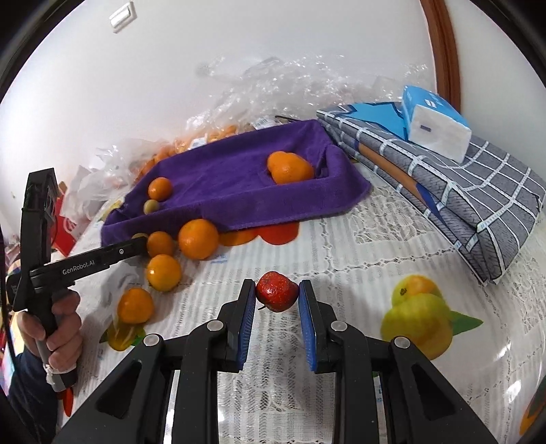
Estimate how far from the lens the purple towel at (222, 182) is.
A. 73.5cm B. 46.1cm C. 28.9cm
C

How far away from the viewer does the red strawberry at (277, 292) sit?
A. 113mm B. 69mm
A

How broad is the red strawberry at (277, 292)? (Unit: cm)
2.4cm

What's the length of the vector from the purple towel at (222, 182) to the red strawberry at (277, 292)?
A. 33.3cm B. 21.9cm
B

